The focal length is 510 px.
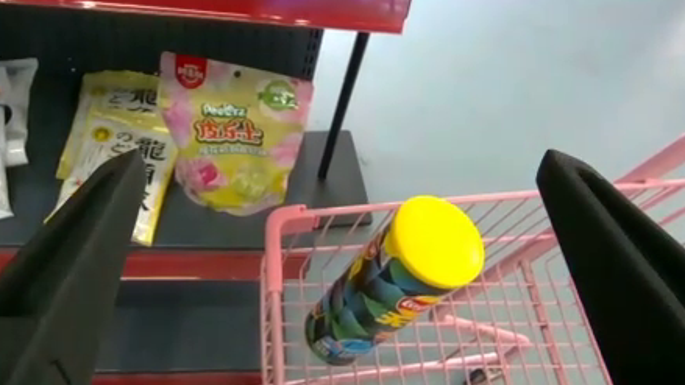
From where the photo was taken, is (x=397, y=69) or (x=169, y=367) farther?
(x=397, y=69)

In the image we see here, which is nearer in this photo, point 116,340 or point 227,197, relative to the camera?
point 227,197

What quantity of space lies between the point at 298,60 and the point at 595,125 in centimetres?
143.5

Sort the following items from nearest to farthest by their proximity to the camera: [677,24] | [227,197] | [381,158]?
[227,197] → [381,158] → [677,24]

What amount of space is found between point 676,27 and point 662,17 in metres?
0.069

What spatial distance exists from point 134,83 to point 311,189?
24.79 inches

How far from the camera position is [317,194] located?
1.292 meters

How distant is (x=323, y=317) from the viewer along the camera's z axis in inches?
18.05

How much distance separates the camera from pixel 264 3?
1.023 feet

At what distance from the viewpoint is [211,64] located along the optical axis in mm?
543

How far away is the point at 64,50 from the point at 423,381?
34.78 inches

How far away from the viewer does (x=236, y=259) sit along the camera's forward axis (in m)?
0.641

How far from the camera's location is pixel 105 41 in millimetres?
694

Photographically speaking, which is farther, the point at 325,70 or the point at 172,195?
the point at 325,70

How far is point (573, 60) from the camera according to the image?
2.006 metres

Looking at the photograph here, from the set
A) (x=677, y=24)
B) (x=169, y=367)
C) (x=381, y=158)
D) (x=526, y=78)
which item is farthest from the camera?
(x=677, y=24)

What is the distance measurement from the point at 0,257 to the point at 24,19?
321 mm

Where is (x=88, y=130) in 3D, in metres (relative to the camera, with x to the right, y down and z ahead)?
(-0.338, -0.083, 0.652)

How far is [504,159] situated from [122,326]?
1.226 m

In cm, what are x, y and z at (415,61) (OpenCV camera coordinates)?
(25.0, -45.7, 181.1)

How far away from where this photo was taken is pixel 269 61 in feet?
2.477

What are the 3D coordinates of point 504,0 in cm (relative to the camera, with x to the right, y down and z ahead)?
(64.6, -77.4, 211.6)

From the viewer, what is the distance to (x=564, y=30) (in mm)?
2084
